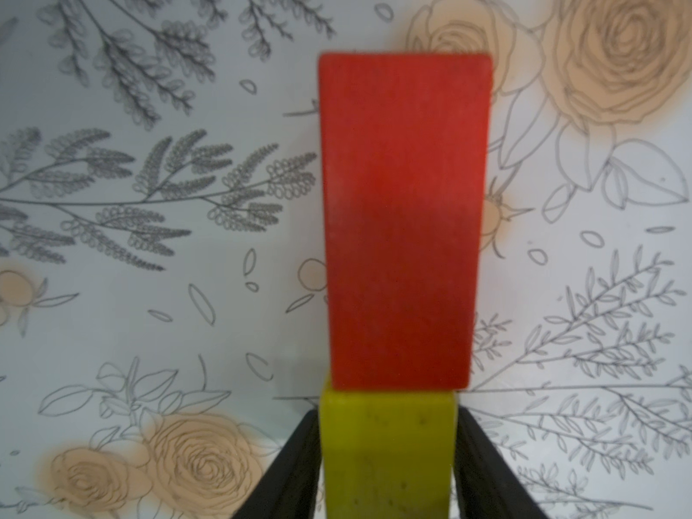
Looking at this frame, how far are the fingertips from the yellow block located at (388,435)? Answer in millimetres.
The Euclidean distance from the gripper fingertips to the yellow block located at (388,435) is 33 millimetres.
